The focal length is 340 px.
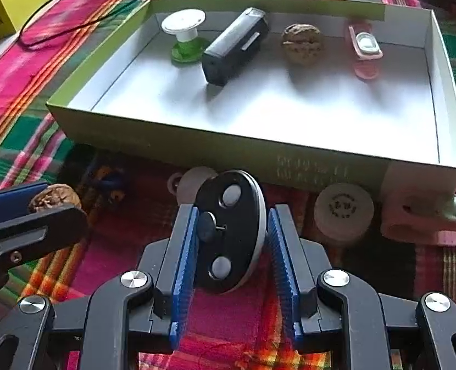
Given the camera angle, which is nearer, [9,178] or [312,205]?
[312,205]

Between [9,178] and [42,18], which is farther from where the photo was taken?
[42,18]

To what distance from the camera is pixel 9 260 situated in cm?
10.8

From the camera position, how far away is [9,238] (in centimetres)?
11.3

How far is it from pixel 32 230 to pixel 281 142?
112mm

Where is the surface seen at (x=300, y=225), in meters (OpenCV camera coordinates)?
(0.035, 0.020, 0.162)

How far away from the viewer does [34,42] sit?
346 mm

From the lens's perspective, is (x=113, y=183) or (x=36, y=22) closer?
(x=113, y=183)

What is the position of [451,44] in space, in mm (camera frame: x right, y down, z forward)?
(186, -108, 216)

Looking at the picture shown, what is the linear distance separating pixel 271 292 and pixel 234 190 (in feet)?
0.180

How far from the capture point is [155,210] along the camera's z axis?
0.596 ft

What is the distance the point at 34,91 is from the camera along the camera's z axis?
27.9 centimetres

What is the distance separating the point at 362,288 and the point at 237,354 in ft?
0.252

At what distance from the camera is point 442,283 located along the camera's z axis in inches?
5.09

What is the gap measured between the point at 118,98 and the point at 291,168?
15.1 cm

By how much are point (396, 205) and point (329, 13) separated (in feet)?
0.530

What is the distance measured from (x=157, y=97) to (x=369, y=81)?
0.148 m

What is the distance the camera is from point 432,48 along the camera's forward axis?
18.6 centimetres

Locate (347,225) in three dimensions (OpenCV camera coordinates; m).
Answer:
(0.051, 0.019, 0.139)

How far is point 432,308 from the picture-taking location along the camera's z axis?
0.221 ft

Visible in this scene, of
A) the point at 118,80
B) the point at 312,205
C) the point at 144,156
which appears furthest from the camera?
the point at 118,80

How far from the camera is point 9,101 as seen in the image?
279 millimetres

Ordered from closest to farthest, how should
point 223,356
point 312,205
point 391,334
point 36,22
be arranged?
point 391,334, point 223,356, point 312,205, point 36,22
